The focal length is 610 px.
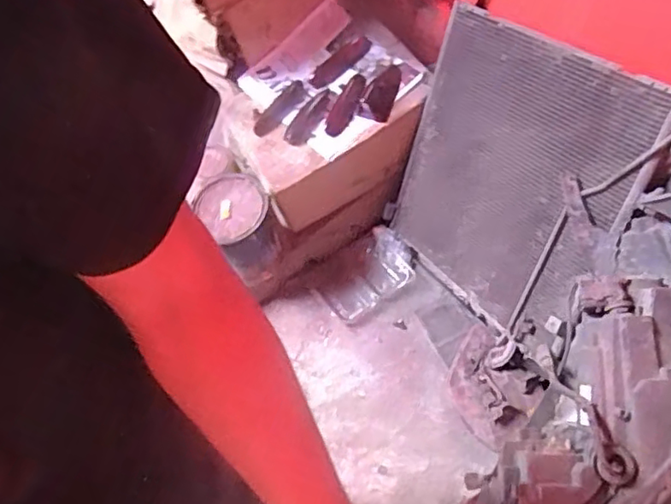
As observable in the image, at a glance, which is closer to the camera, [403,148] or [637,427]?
[637,427]

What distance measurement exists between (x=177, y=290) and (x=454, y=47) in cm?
105.5

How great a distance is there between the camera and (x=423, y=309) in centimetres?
143.1

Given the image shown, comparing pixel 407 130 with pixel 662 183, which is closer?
pixel 662 183

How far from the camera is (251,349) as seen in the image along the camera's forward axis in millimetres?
379

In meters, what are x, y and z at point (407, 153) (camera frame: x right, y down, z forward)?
(0.169, -0.230, 1.440)

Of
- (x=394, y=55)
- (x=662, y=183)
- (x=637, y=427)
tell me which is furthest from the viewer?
(x=394, y=55)

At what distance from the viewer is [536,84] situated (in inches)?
43.03

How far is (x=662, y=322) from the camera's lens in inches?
30.81

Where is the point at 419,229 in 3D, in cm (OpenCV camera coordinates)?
(19.3, -5.1, 140.4)

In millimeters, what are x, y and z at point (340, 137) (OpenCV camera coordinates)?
(12, -246, 1340)

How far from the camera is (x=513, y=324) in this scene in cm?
116.5

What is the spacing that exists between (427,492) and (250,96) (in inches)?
37.37

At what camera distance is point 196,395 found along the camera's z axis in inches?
15.45

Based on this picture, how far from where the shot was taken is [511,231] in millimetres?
1165

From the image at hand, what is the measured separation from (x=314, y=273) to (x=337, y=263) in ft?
0.20

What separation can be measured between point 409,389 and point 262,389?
1.00 meters

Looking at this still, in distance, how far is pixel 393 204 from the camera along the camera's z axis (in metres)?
1.48

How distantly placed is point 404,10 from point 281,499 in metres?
1.33

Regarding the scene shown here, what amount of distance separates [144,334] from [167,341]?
0.02 metres

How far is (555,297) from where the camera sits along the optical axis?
108.2 cm

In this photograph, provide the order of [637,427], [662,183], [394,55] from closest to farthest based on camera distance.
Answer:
[637,427], [662,183], [394,55]
